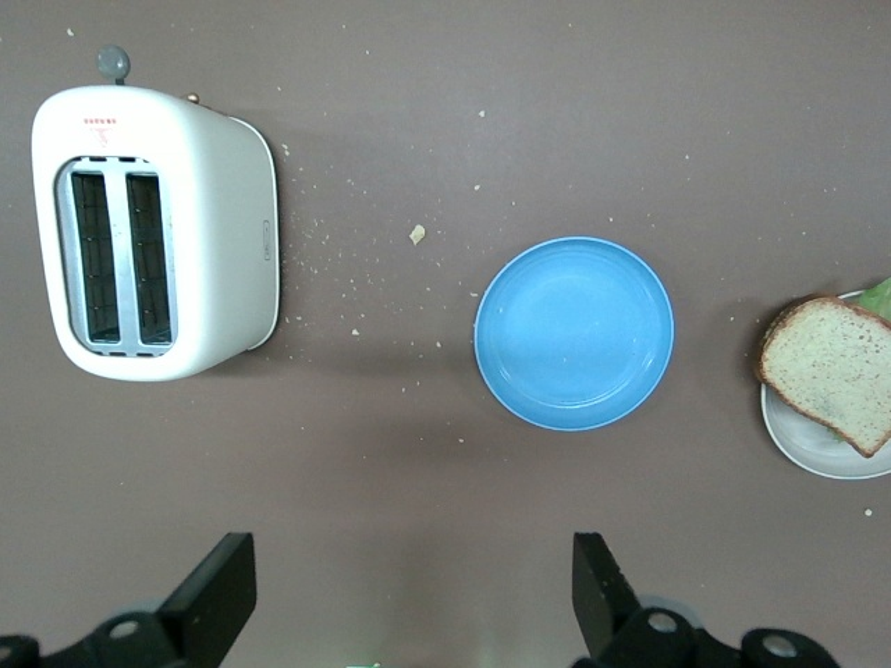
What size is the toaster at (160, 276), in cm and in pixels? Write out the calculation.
True span ≈ 21.4 cm
Opposite edges: (148, 90), (168, 379)
Span in the image = √((168 - 148)² + (379 - 90)²) = 290 px
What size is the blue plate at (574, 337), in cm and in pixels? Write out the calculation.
True span ≈ 20.0 cm
Opposite edges: (475, 334), (673, 334)
Span in the image = 673 - 475 = 198 px
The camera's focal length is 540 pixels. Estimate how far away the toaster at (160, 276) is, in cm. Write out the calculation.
Depth = focal length × true span / span in the image = 540 × 21.4 / 290 = 39.8 cm
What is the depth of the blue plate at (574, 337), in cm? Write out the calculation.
Depth = focal length × true span / span in the image = 540 × 20.0 / 198 = 54.5 cm
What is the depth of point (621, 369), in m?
0.566
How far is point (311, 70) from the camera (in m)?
0.524
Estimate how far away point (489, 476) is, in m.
0.601
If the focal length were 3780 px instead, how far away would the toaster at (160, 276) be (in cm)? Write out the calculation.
Depth = focal length × true span / span in the image = 3780 × 21.4 / 290 = 278.9 cm
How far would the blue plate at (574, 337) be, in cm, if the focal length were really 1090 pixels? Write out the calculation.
Depth = focal length × true span / span in the image = 1090 × 20.0 / 198 = 110.1 cm
